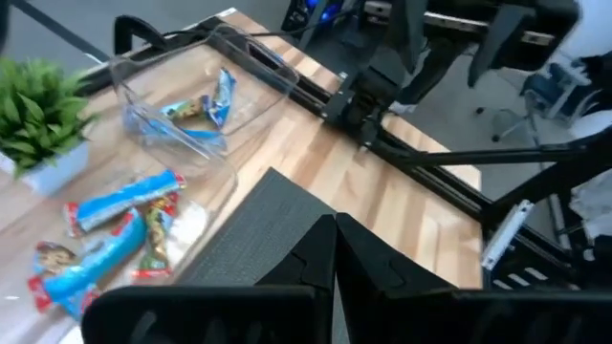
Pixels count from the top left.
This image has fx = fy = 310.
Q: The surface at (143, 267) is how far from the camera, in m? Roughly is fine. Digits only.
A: 0.34
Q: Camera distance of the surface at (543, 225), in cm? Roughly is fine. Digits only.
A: 246
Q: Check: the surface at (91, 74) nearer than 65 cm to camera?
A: yes
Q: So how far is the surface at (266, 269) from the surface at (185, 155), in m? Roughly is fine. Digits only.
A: 0.21
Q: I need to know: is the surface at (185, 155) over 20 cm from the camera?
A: yes
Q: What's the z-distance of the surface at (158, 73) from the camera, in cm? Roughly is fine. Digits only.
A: 55
